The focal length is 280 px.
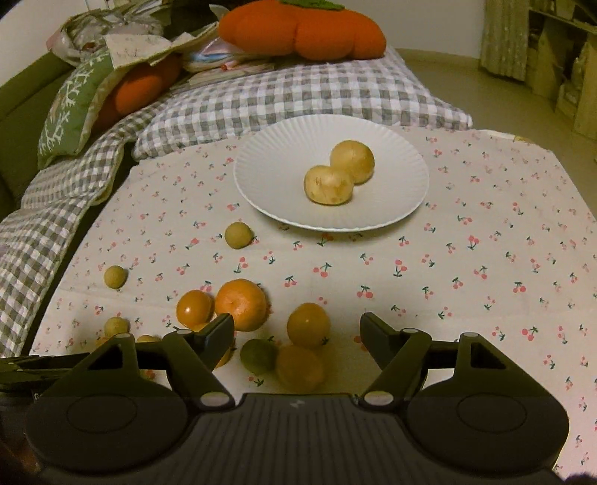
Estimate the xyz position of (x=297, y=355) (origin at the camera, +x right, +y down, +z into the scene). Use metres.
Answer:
(0.001, 0.073, 0.190)

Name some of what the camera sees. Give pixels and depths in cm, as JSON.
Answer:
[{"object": "plump orange plush cushion", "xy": [302, 29], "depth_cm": 39.0}, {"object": "small green fruit", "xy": [259, 356], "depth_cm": 19.6}, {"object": "cotton cloth", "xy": [447, 243], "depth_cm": 24.8}, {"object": "shiny orange fruit", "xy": [194, 307], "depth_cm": 22.9}, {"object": "puckered grey-and-white gingham quilt", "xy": [298, 97], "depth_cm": 39.9}, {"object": "pitted mandarin", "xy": [240, 304], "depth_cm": 21.0}]

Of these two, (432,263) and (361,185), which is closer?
(432,263)

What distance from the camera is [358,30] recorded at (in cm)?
40.6

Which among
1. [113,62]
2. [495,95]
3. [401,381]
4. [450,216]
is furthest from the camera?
[495,95]

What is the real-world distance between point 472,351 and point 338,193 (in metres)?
0.212

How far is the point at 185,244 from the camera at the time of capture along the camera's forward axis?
1.022 ft

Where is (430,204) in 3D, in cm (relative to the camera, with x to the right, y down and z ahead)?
(15.0, -5.5, 28.2)

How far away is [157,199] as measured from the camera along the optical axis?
385 mm

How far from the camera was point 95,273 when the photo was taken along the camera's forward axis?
1.046ft

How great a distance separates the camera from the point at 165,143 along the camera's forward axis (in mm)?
454

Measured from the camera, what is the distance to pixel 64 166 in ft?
1.610

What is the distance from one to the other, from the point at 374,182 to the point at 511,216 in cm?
17.2

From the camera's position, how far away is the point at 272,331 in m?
0.227

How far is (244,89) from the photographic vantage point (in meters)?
0.429

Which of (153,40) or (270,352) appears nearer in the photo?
(270,352)

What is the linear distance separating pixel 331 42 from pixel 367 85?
134 millimetres

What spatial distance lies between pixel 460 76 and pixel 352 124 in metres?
1.936
